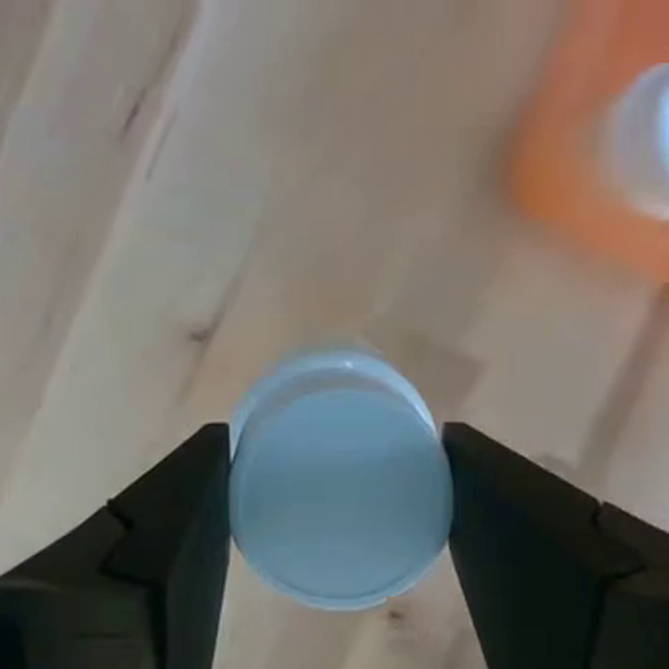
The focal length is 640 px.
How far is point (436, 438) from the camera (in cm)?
9.6
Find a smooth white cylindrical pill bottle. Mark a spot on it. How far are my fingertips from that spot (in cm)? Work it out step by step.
Where the fingertips would meet: at (351, 462), depth ≈ 10.9 cm
Smooth white cylindrical pill bottle: at (336, 497), depth ≈ 9.6 cm
Forward = object depth - fingertip depth = 9.6 - 10.9 = -1.3 cm
Right of the fingertips ≈ -0.3 cm
Down from the fingertips ≈ 0.3 cm
Total distance = sqrt(forward^2 + right^2 + down^2) = sqrt((-1.3)^2 + (-0.3)^2 + 0.3^2) = 1.4 cm
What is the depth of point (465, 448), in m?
0.095
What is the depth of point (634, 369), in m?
0.217
